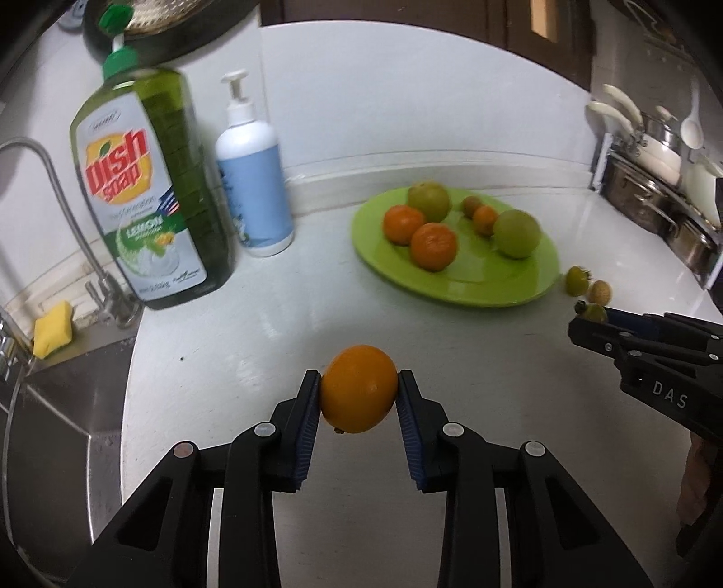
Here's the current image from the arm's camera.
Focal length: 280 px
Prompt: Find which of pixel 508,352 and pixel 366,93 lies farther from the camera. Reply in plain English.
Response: My answer is pixel 366,93.

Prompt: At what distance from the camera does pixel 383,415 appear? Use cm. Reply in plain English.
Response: Around 10.4 cm.

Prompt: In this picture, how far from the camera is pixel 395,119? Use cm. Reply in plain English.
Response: 29.5 cm from the camera.

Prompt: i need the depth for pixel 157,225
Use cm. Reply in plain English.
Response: Pixel 157,225 sits about 17.0 cm away.

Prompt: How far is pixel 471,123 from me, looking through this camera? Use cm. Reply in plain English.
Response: 32.3 cm.

